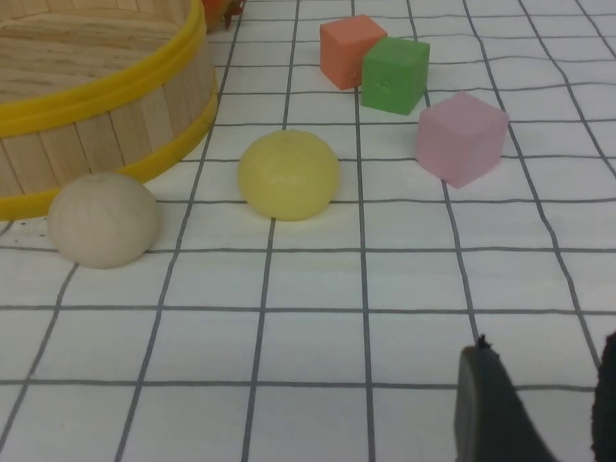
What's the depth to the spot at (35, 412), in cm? About 25.3 cm
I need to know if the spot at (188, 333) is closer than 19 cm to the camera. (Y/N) N
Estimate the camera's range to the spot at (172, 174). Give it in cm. About 36.7 cm
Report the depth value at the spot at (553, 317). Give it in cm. About 27.6 cm
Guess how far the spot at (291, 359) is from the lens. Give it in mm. About 260 mm
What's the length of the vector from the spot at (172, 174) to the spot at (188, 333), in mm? About 124 mm
